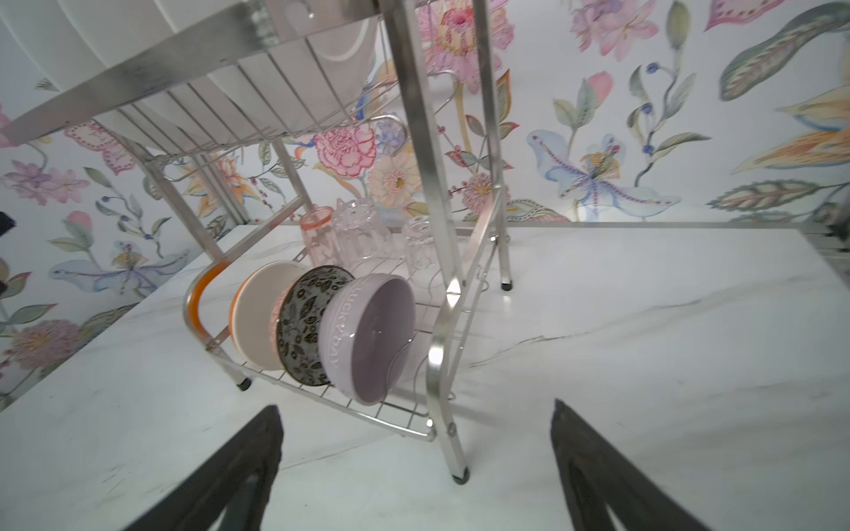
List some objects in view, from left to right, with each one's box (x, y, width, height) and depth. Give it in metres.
- metal dish rack: [3, 0, 509, 484]; 0.148 m
- white plate: [229, 261, 80, 109]; 0.312 m
- black patterned bowl: [276, 266, 78, 120]; 0.347 m
- clear glass cup: [299, 206, 44, 61]; 0.443 m
- clear glass cup: [332, 198, 61, 68]; 0.401 m

